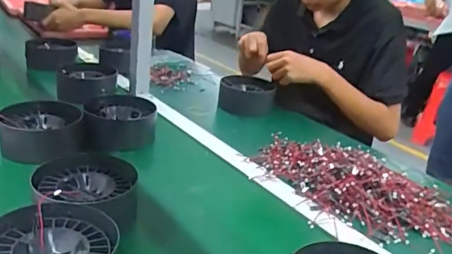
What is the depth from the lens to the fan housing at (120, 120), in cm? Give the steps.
Edge pixels: (84, 119), (156, 119)
Actual span parallel to the image plane ≈ 15.1 cm
Apparent span = 156 - 84 = 72 px
Focal length ≈ 440 px
Depth = focal length × actual span / apparent span = 440 × 15.1 / 72 = 92.3 cm
